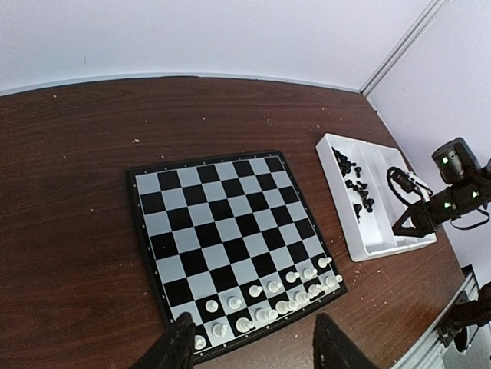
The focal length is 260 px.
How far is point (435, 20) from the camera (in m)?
0.55
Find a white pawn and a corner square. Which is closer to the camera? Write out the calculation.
White pawn: pixel (244, 324), depth ≈ 29.1 cm
Corner square: pixel (152, 203), depth ≈ 34.3 cm
Comparison: 29.1 < 34.3
Answer: white pawn
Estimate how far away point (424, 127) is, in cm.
68.3
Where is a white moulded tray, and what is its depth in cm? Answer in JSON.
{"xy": [370, 238], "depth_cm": 47.7}
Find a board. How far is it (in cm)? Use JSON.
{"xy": [225, 224], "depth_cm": 36.8}
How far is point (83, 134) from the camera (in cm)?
36.7
